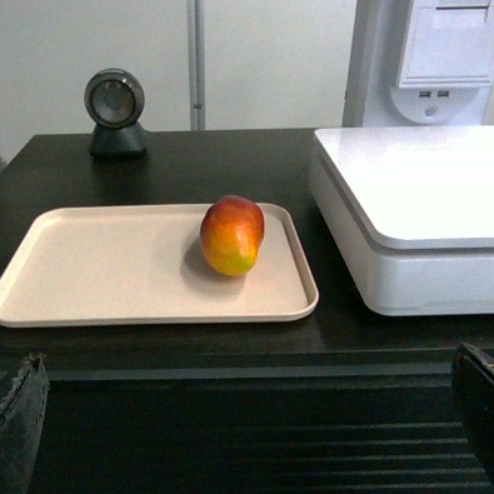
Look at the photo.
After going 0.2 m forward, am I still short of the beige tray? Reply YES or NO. YES
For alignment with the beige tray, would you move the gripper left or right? left
